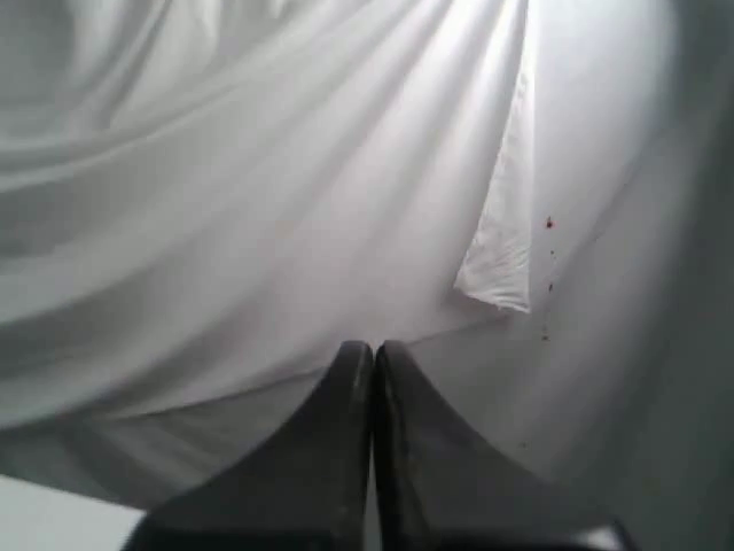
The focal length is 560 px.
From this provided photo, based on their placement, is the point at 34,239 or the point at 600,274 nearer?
the point at 600,274

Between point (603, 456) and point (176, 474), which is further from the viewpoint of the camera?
point (176, 474)

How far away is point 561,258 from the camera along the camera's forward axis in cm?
109.2

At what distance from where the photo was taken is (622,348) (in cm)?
111.9

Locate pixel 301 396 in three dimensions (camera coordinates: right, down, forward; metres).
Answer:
(-0.147, 0.325, 1.270)

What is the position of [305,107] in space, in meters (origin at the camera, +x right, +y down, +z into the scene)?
(-0.115, -0.274, 1.076)

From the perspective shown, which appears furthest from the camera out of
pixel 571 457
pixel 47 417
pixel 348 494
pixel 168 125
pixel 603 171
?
pixel 47 417

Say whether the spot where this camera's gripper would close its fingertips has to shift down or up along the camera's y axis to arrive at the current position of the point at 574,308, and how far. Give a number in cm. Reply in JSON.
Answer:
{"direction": "down", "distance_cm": 7.7}

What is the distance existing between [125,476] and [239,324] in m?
0.558

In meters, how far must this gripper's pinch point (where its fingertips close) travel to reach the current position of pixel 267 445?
0.050

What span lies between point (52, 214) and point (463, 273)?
872 mm

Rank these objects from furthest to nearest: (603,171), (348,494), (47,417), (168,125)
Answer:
(47,417) > (168,125) > (603,171) > (348,494)

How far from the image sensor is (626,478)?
3.854ft

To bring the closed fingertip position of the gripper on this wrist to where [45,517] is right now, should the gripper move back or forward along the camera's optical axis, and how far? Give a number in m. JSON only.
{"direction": "forward", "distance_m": 0.670}

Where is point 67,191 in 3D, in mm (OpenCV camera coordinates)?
(-622, -126, 1185)

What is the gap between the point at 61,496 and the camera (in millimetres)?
834

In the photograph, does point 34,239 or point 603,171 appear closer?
point 603,171

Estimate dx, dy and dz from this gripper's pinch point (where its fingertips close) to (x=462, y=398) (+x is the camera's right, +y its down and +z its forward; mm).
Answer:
(203, 279, 1083)

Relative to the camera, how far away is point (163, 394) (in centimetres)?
131.9

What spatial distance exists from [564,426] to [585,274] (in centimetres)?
32.9

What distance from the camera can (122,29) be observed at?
1.100 metres

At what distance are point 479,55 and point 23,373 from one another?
4.107 feet

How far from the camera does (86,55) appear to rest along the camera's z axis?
1121mm

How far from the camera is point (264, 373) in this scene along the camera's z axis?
4.103 feet

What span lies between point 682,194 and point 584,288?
0.240m

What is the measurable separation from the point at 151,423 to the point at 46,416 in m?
0.251

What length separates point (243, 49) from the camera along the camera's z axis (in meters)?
1.067
